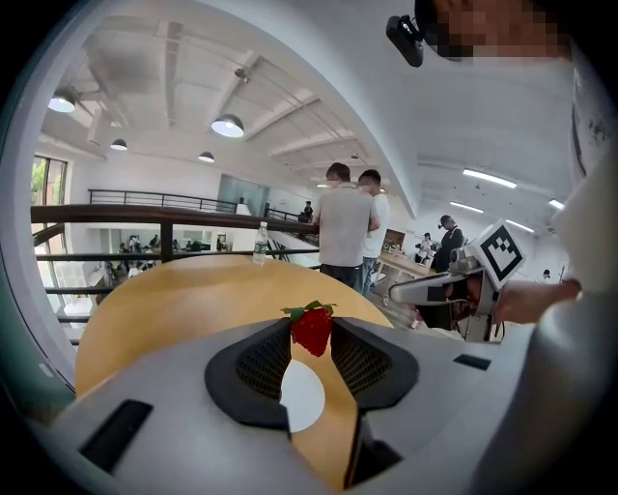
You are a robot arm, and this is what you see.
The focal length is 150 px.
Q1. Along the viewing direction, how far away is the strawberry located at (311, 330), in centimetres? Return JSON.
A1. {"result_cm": 10.3}

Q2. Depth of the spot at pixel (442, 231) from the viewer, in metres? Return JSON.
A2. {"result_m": 4.423}

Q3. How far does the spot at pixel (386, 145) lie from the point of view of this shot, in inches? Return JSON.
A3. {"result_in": 66.5}

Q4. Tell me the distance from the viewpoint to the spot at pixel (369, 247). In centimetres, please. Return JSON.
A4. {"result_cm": 149.7}

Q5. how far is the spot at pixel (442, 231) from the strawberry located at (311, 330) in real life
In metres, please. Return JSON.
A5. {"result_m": 6.701}

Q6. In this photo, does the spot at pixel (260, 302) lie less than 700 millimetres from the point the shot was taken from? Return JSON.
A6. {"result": true}

